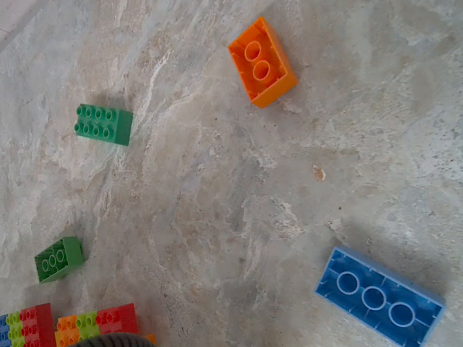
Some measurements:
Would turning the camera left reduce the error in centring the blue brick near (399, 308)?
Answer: no
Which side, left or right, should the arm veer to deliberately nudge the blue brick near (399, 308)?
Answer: right
